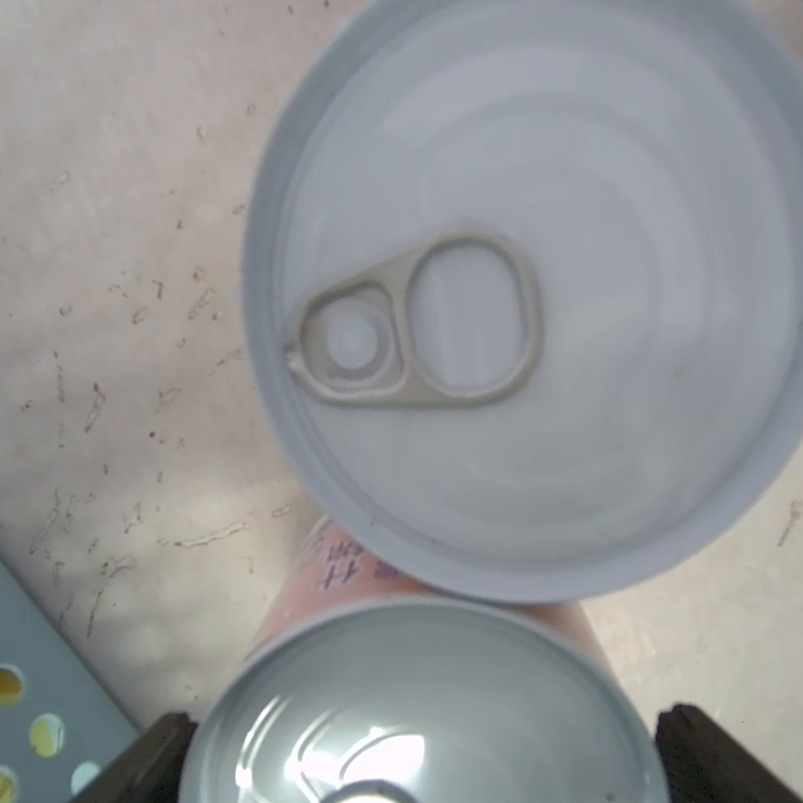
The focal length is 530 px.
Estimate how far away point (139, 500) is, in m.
0.136
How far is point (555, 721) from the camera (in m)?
0.079
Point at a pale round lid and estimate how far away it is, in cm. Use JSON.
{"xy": [587, 120], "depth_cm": 6.3}
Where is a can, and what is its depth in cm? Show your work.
Pixel: (425, 766)
Edge pixels: (205, 719), (640, 719)
Size in pixels = 640 - 205 = 435 px
True size ≈ 6.5 cm
Depth = focal length · true size / size in pixels = 530 · 6.5 / 435 = 7.9 cm
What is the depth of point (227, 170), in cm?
12.1
